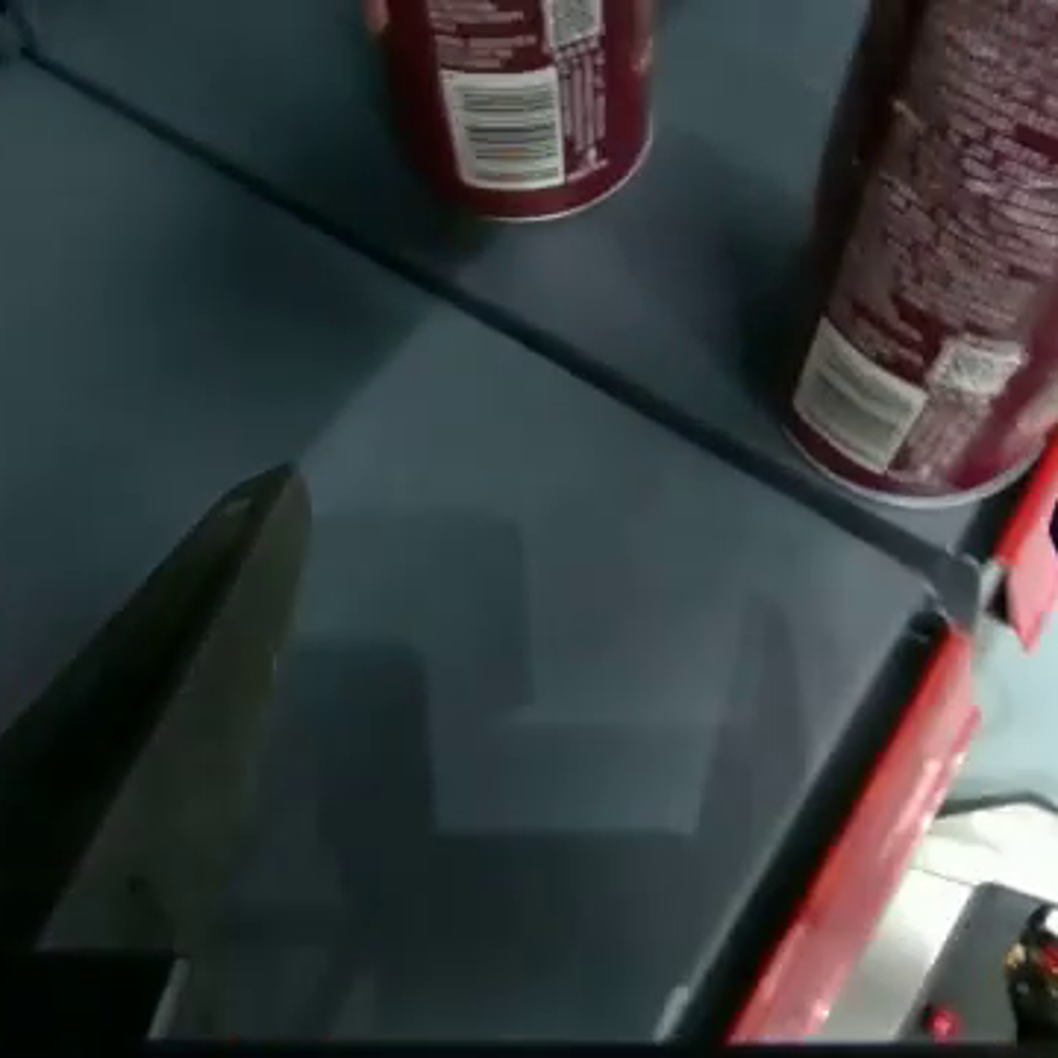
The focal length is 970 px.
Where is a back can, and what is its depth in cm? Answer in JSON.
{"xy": [515, 107], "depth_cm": 21.7}
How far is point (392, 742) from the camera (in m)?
0.20
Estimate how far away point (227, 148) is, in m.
0.26
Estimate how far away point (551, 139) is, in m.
0.23
